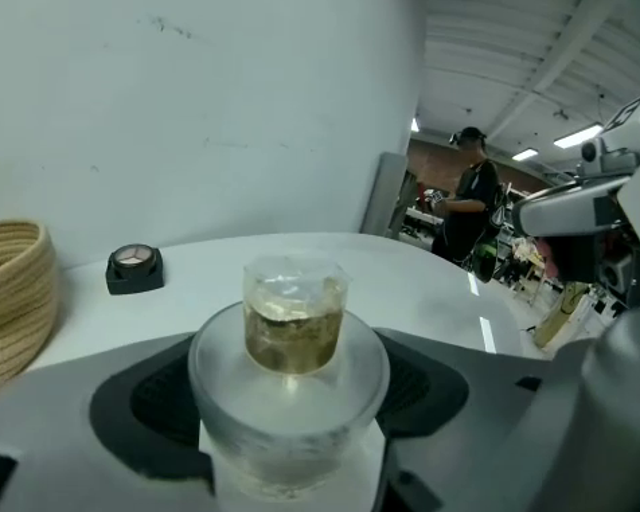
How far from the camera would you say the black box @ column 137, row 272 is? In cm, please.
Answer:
approximately 16.7 cm
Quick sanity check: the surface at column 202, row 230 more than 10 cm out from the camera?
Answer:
yes
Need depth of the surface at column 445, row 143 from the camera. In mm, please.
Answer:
approximately 4243 mm
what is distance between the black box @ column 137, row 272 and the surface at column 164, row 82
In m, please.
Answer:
approximately 0.241 m
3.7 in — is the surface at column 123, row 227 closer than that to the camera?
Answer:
no
